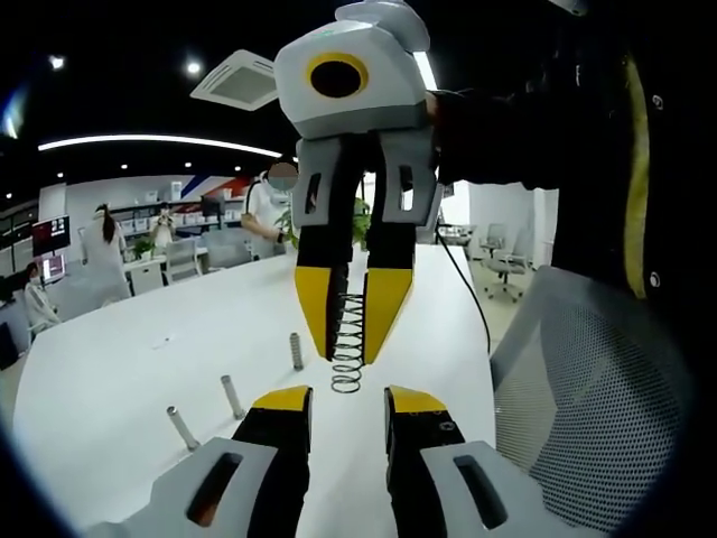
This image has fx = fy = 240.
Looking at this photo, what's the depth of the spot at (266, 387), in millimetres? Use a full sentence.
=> Along the camera's viewing axis, the spot at (266, 387) is 281 millimetres out.
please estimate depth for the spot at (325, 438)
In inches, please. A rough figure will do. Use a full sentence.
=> The distance between the lens and the spot at (325, 438) is 8 inches.
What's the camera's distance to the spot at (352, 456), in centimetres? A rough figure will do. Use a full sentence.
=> The spot at (352, 456) is at a depth of 18 centimetres.
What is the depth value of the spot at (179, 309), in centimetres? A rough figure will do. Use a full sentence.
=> The distance between the lens and the spot at (179, 309) is 57 centimetres.
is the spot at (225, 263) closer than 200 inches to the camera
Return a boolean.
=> true
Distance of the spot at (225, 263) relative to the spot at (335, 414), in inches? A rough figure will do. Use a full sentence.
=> distance from the spot at (335, 414) to the spot at (225, 263) is roughly 98 inches
